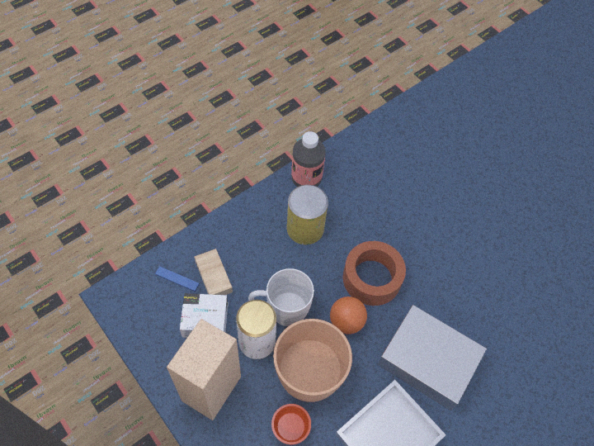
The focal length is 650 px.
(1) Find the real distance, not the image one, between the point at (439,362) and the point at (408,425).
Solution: 11.8 cm
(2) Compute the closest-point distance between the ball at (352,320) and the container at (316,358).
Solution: 1.9 cm
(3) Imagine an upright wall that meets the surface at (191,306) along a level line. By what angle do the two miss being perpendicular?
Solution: 0 deg
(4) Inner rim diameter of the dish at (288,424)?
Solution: 5.9 cm
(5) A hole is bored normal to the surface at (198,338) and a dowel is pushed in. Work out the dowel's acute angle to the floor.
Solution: 90 deg
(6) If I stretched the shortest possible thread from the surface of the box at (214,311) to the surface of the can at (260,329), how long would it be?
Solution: 2.6 cm
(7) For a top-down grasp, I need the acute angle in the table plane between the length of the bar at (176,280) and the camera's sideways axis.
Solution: 24 deg
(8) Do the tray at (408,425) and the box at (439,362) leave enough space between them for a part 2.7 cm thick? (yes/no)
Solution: no
